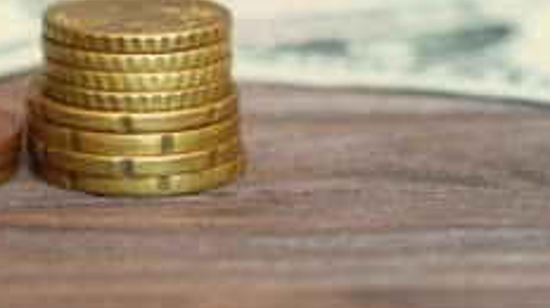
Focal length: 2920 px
**Question:** Estimate the actual length of the gold coin at [136, 162]. Give it in centimeters. Round it. Digits only.
**Answer:** 2

**Question:** distance camera the stack of gold coins at [136, 98]
Give it in centimeters. Round it. Digits only.
**Answer:** 31

